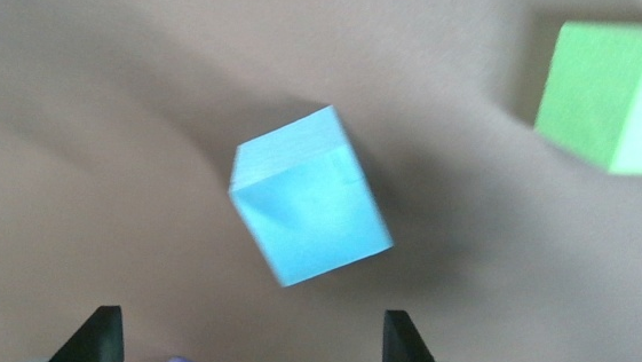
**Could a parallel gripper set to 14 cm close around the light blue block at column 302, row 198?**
Yes

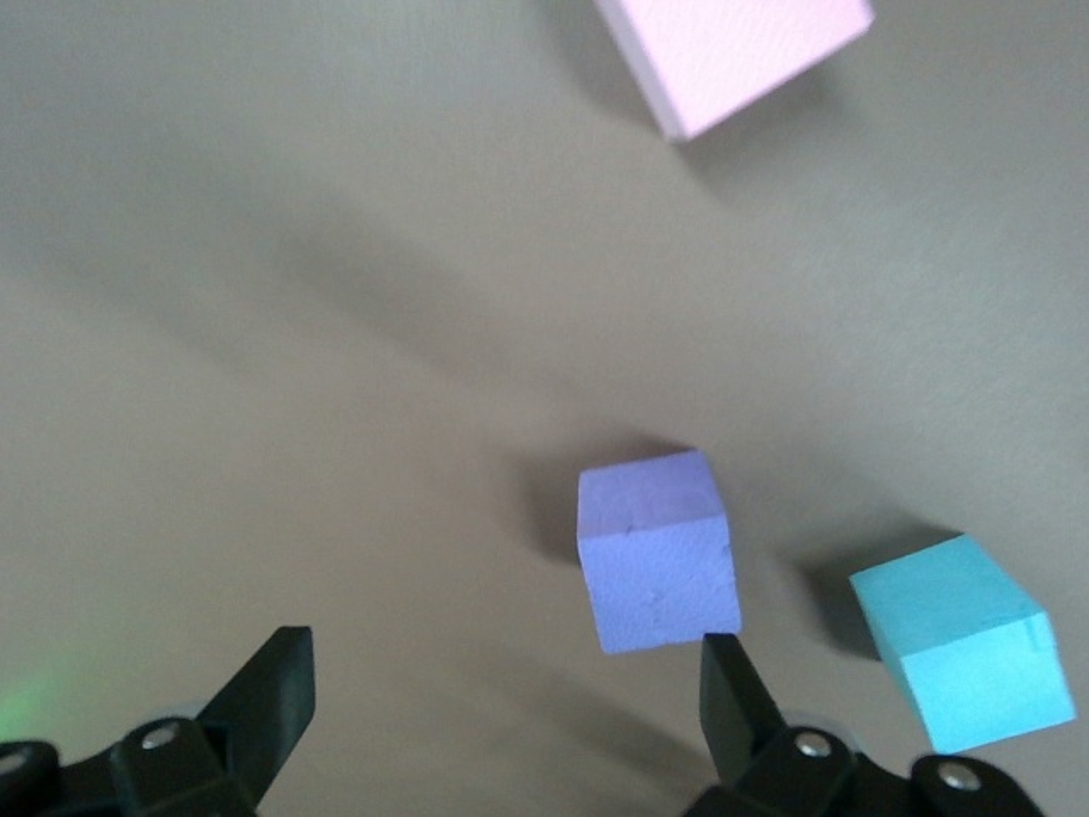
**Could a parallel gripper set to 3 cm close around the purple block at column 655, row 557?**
No

